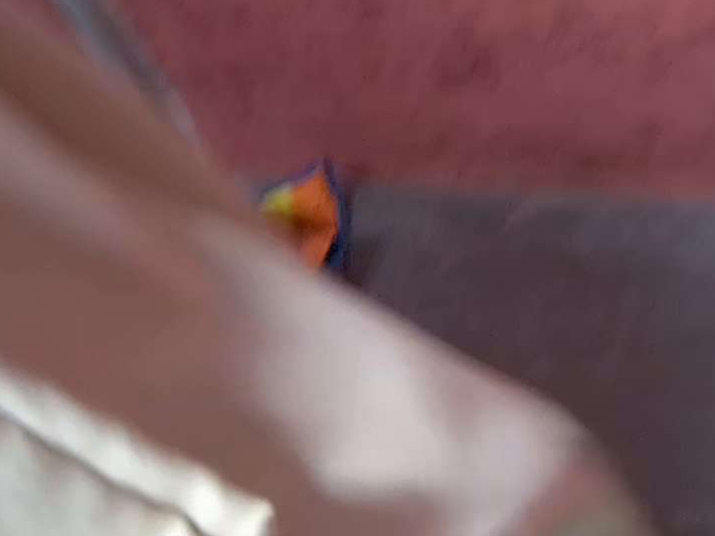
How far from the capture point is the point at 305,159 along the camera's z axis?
806 millimetres

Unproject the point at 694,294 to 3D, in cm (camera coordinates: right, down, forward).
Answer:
(23.4, 1.7, 44.5)

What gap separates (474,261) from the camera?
559 millimetres

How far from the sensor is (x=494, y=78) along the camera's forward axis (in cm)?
57.1

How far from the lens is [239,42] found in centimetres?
72.1

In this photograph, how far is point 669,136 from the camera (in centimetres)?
51.7

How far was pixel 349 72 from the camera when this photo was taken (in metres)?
0.66

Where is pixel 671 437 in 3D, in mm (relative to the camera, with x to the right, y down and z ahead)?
(189, 94, 387)

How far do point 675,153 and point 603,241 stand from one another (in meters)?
0.10

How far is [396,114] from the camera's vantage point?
2.201ft

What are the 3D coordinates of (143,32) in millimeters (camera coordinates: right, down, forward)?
(-245, -258, 805)

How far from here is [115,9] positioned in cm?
79.9

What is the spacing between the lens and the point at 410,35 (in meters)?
0.59
